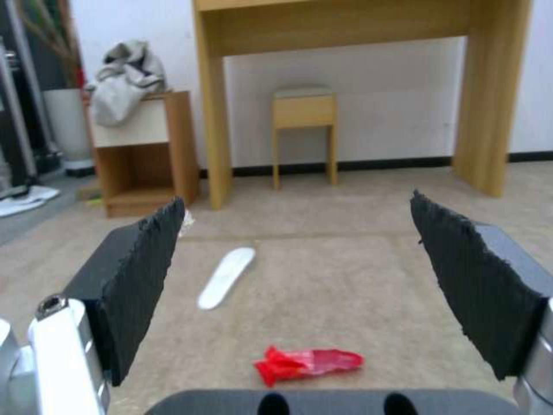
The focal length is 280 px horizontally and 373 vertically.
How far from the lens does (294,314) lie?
2.508ft

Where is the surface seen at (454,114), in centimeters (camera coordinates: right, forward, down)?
(104.9, 164.9, -41.0)

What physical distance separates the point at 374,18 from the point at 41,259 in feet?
5.71

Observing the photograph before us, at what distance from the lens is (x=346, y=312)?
75.4 centimetres

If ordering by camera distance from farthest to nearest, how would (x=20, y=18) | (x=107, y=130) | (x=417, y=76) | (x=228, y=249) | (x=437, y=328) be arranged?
(x=20, y=18) > (x=417, y=76) > (x=107, y=130) > (x=228, y=249) > (x=437, y=328)

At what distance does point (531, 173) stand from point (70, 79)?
3094mm

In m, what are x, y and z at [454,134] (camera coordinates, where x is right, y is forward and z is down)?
(1.061, 1.668, -0.327)

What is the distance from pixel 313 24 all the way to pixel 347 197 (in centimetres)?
71.5

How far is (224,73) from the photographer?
162.2cm

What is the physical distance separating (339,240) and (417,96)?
1.01m

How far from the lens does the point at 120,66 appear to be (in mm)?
1301

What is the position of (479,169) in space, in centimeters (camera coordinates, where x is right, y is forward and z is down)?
(99.6, 136.9, -14.1)

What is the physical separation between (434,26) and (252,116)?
1056 mm

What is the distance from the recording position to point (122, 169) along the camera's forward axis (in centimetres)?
151.3

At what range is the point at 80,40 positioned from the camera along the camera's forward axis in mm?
1752

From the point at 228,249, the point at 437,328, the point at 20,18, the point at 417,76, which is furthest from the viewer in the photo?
the point at 20,18

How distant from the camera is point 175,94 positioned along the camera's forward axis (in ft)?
4.53

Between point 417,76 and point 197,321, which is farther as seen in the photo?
point 417,76

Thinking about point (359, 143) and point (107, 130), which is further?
point (359, 143)

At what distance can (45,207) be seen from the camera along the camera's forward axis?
5.337 feet

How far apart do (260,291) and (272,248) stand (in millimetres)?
222

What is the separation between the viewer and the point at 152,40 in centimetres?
171.7

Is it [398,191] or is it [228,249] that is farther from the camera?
[398,191]
